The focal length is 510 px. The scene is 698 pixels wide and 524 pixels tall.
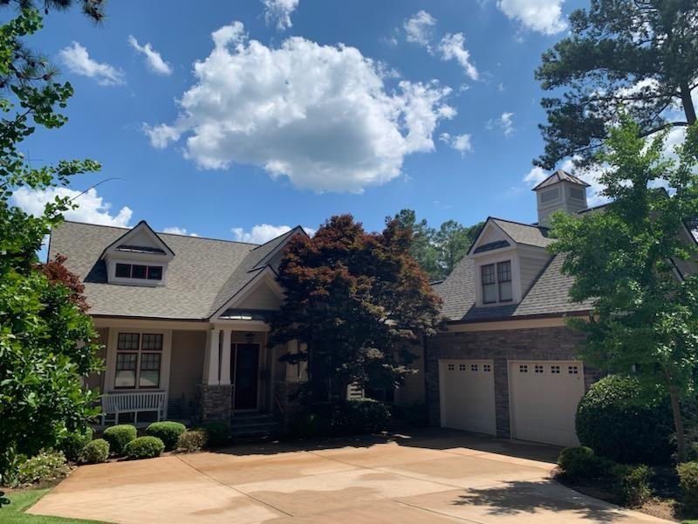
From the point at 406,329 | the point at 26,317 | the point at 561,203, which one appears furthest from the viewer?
the point at 561,203

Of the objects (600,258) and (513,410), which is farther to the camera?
(513,410)

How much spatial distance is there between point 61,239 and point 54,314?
592 inches

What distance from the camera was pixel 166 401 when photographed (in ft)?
53.6

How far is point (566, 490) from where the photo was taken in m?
9.55

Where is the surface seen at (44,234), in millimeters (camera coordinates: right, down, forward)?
(-3033, -273, 5055)

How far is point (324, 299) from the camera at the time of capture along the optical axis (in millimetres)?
15320

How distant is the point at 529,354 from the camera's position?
14.8 m

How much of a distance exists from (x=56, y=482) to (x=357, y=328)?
27.6 feet

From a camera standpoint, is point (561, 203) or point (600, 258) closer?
point (600, 258)

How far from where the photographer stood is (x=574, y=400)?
13.7m

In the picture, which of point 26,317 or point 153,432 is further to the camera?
point 153,432

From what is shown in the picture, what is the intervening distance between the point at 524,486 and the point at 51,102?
32.7 feet

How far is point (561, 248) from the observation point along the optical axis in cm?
1048

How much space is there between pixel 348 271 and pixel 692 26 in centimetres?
1449

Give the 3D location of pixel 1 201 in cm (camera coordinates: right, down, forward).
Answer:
(-347, -61, 508)

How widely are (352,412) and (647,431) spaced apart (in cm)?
860

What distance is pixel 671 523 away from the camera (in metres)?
7.61

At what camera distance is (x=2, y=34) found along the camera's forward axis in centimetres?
465

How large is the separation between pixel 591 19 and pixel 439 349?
1388 cm

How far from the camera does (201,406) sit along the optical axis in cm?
1590

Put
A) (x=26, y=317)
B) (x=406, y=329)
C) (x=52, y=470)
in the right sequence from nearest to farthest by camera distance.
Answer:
(x=26, y=317) < (x=52, y=470) < (x=406, y=329)

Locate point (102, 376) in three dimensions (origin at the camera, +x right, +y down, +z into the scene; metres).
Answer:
(-7.84, 3.65, 16.17)
